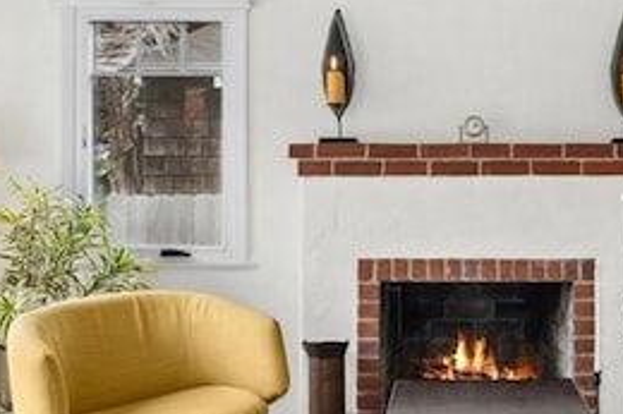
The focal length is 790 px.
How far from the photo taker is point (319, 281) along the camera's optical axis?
3.72 metres

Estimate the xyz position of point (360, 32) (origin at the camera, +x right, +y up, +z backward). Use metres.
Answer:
(0.25, 0.86, -3.85)

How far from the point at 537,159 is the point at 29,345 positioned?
2.14 metres

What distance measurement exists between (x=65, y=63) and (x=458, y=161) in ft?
6.54

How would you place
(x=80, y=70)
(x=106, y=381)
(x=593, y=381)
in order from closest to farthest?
(x=106, y=381), (x=593, y=381), (x=80, y=70)

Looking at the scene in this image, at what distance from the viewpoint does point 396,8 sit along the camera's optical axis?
12.5ft

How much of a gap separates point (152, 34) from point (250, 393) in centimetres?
202

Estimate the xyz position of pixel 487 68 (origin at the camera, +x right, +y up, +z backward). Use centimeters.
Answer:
(86, 68, -374)

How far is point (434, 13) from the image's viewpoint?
3776 mm

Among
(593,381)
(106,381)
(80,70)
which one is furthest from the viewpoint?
(80,70)

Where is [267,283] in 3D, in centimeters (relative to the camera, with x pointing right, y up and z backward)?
(-19, -37, -403)

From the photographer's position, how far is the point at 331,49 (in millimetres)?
3715

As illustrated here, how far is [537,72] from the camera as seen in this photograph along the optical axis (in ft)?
12.1

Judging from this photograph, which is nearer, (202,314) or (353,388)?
(202,314)

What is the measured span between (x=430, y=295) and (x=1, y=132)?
2248 mm

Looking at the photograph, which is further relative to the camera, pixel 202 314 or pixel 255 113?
pixel 255 113

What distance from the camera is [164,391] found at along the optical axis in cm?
303

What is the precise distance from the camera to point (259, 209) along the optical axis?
4.02 meters

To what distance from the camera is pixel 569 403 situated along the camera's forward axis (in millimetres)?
2507

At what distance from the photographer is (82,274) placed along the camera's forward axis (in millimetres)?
4106

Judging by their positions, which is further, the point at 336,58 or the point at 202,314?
the point at 336,58

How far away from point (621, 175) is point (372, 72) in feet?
4.26

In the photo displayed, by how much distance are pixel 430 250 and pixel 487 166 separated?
1.54ft
